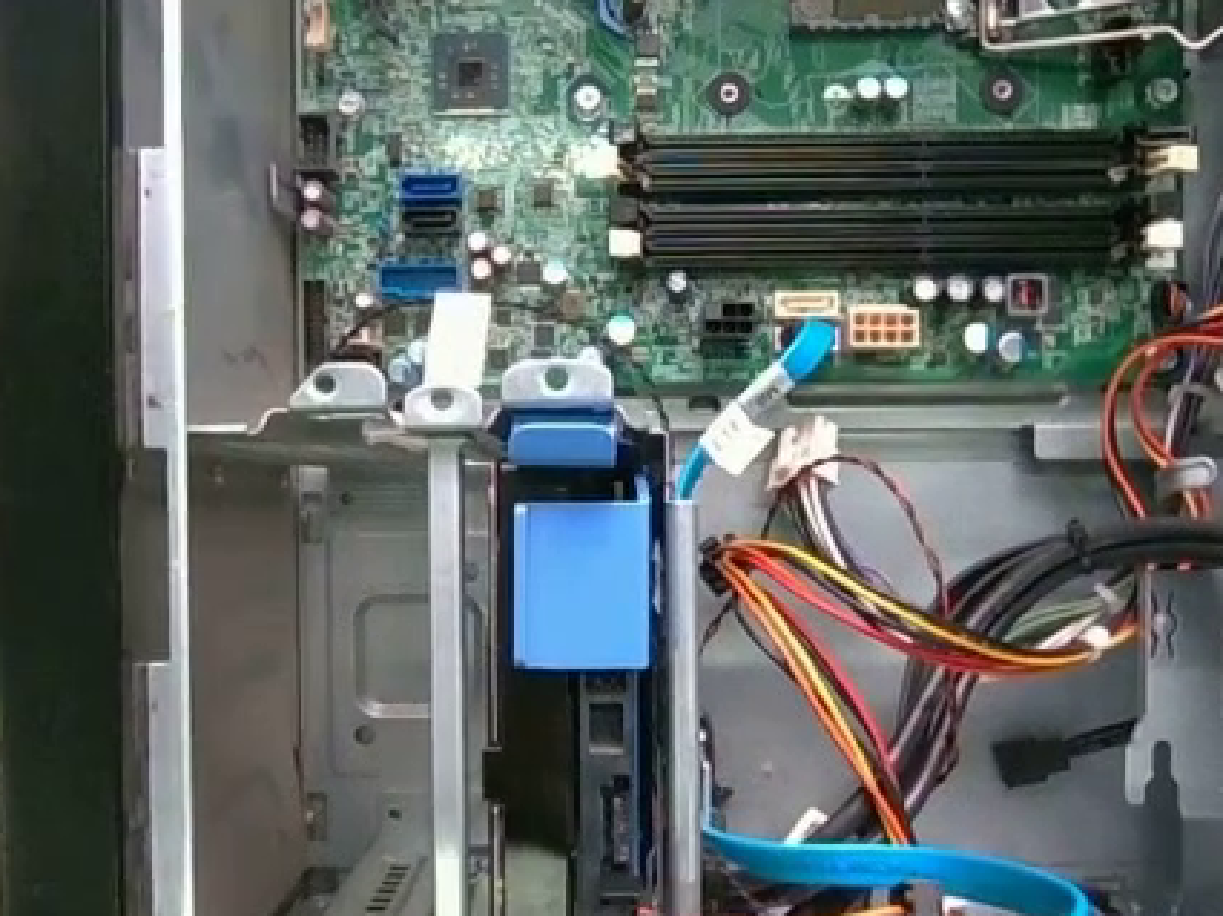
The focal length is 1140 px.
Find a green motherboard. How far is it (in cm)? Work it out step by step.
Location: (716, 50)
Opposite edges: (300, 107), (1187, 107)
Span in the image = 1187 - 300 = 887 px
Physical span ≈ 24.6 cm
Depth = focal length · physical span / span in the image = 1140 · 24.6 / 887 = 31.6 cm
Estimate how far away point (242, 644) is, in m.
0.275
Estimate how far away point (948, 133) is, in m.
0.306
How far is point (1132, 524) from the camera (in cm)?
26.8
